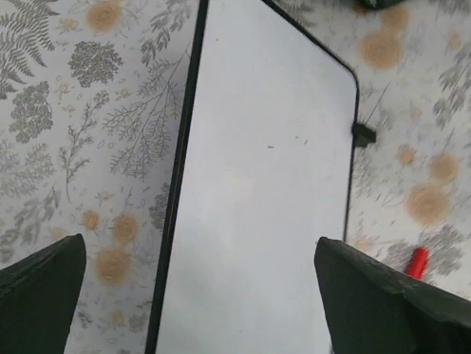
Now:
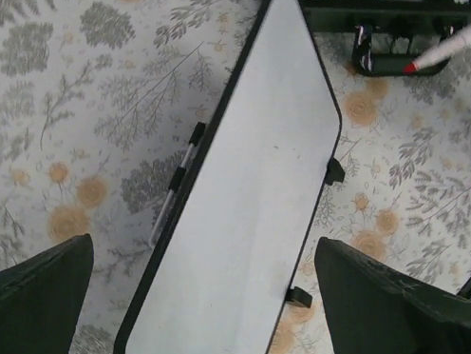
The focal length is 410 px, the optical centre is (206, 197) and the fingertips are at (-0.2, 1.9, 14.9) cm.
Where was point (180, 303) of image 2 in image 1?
[209, 336]
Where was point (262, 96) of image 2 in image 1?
[235, 97]
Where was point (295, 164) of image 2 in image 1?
[304, 149]
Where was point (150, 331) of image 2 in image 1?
out of view
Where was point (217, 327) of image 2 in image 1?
[258, 347]
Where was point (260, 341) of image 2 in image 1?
[321, 338]
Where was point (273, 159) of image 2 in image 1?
[272, 157]
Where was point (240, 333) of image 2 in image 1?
[290, 341]
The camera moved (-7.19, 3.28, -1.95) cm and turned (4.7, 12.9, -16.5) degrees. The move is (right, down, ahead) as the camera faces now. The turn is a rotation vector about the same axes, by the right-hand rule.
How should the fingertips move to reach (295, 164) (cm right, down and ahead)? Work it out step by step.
In image 1: (304, 149)
Lens distortion: small
With the camera's turn undone = (304, 149) rotated by (-4.7, -12.9, 16.5) degrees = (215, 199)
Parallax in x = 215 - 295 = -80 px
Pixels from centre = 215 - 206 = 9 px
Depth = (focal length * move right - pixels from centre * move ahead) / parallax = (410 * (-7.19) - 9 * (-1.95)) / (-80) = (-2947.9 - (-17.55)) / (-80) = -2930.35 / (-80) = 36.6 cm
Right of the camera = (x - centre x) * depth / focal length = (295 - 206) * 36.6 / 410 = 7.9 cm
Down from the camera = (y - centre y) * depth / focal length = (164 - 197) * 36.6 / 410 = -2.9 cm
Offset = (right, down, depth) - fingertips = (7.9, -2.9, 36.6) - (-0.2, 1.9, 14.9) = (8.1, -4.8, 21.7) cm
Between the fingers? no
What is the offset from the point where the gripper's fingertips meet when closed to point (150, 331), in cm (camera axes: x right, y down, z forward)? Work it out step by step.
In image 1: out of view, so can't triangulate
Estimated depth ~ 23.8 cm
Right of the camera = (x - centre x) * depth / focal length = (150 - 206) * 23.8 / 410 = -3.3 cm
Down from the camera = (y - centre y) * depth / focal length = (331 - 197) * 23.8 / 410 = 7.8 cm
Offset = (right, down, depth) - fingertips = (-3.3, 7.8, 23.8) - (-0.2, 1.9, 14.9) = (-3.1, 5.9, 8.9) cm
Between the fingers? no
